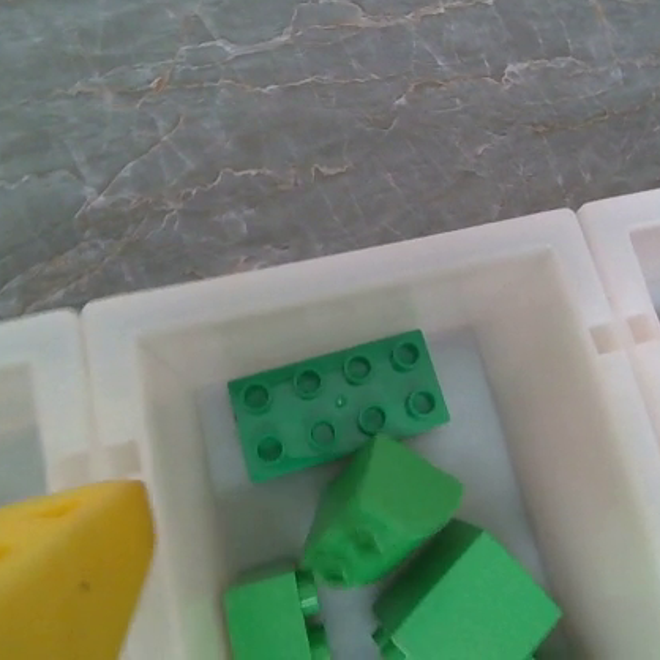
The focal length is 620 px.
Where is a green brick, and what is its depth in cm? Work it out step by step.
Pixel: (305, 414)
Edge pixels: (238, 433), (436, 376)
Size in pixels = √((436 − 238)² + (433 − 376)²) = 206 px
True size ≈ 6.2 cm
Depth = focal length × true size ÷ size in pixels = 620 × 6.2 ÷ 206 = 18.7 cm
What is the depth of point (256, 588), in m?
0.161
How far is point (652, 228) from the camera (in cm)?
15.9
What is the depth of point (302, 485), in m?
0.198
